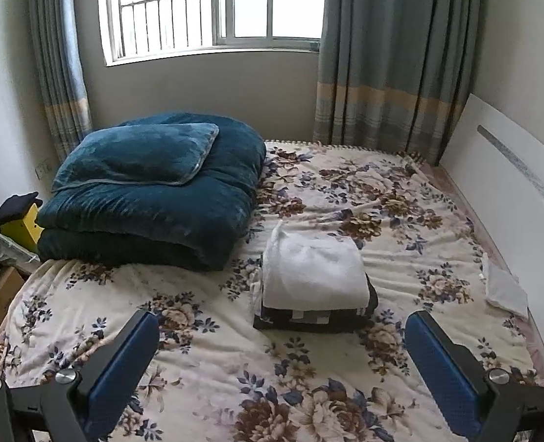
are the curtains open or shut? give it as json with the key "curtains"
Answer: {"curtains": "open"}
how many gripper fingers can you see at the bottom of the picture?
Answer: there are two, one on the left and one on the right.
Which has the larger depth value, the bed @ (327, 421) or the pillow @ (156, 191)?
Answer: the pillow
Is pixel (438, 69) nearer to the point the photo was taken from than pixel (95, 330)? (yes/no)
Answer: no
How far into the scene is the small white cloth @ (505, 289), counting from the camera?
Answer: approximately 78.8 cm
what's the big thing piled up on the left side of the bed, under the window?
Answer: it's a thick dark teal comforter, folded up with a matching pillow on top.
Can you estimate how far the pillow @ (156, 191) is from the bed @ (327, 421)?
Answer: approximately 75.4 cm
